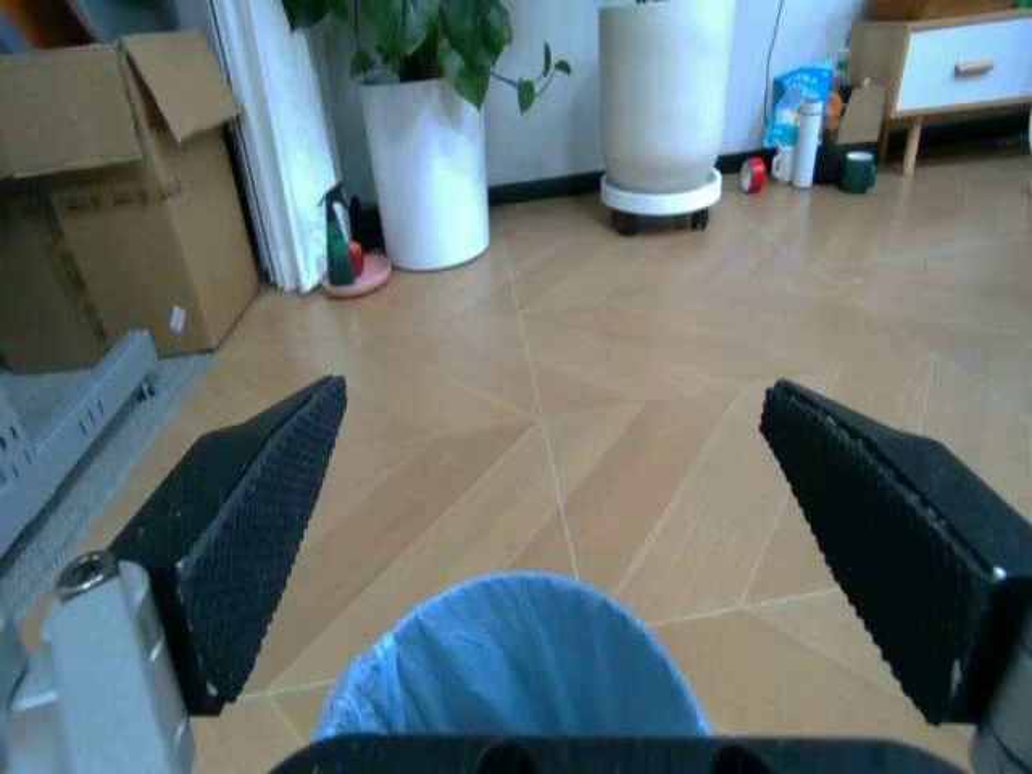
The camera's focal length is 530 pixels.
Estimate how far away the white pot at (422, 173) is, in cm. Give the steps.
Physical size ~ 33.2 cm
Opposite edges: (374, 181), (485, 165)
Size in pixels = sqrt((485 - 374)**2 + (181 - 165)**2) = 112 px
Depth = focal length * physical size / size in pixels = 530 * 33.2 / 112 = 157.1 cm
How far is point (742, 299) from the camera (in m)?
1.301
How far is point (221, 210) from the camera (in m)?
1.413
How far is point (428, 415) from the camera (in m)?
1.057
